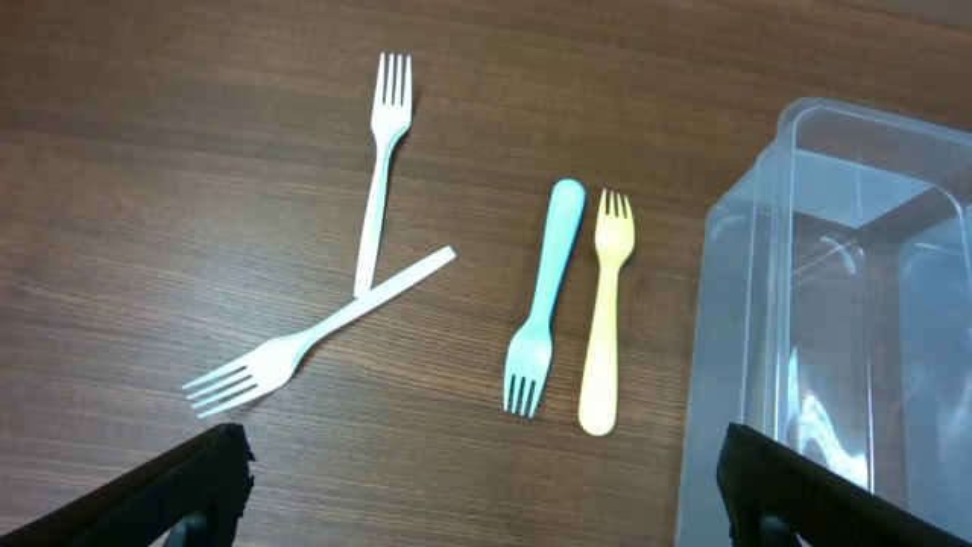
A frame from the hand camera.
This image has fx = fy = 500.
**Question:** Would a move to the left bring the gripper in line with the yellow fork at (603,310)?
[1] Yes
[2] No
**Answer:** [2] No

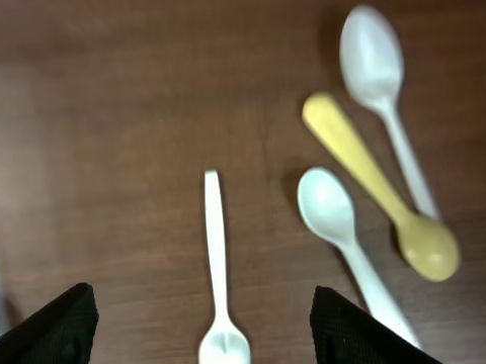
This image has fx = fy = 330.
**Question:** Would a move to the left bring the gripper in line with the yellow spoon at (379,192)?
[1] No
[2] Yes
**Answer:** [1] No

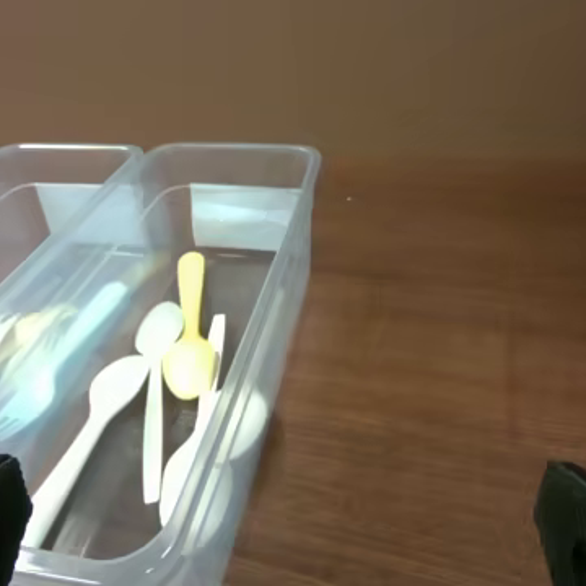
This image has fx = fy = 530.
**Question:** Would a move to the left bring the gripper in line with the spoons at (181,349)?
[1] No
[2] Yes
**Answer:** [2] Yes

